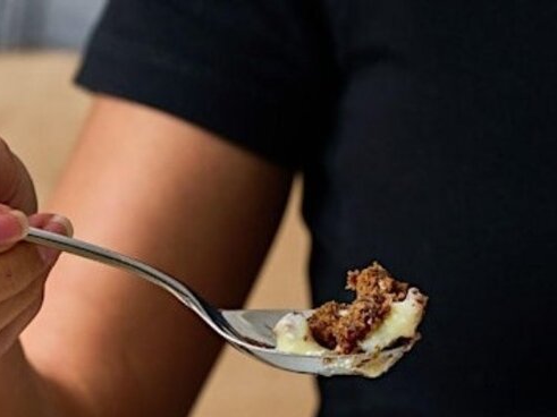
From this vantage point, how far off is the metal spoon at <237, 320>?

roughly 98.0 cm

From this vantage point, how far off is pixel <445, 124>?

roughly 121.0 cm

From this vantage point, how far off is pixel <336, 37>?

roughly 126.0 cm

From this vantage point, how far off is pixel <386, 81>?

roughly 123.3 cm

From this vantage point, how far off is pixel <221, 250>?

roughly 128.3 cm

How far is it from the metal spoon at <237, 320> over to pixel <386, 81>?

roughly 28.0 cm

